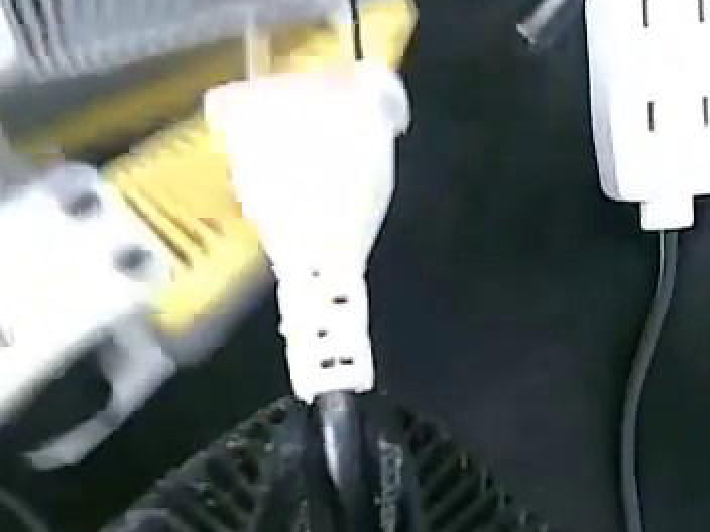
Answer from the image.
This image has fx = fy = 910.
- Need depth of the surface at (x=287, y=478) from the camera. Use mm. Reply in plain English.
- Depth: 117 millimetres.
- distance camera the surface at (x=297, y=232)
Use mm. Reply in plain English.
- Maybe 126 millimetres.
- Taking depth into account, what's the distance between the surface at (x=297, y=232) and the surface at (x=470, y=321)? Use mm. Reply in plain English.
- Looks like 106 millimetres.
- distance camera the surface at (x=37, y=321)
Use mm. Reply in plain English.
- Close to 116 millimetres.
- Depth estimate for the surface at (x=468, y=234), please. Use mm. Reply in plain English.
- The depth is 221 millimetres.
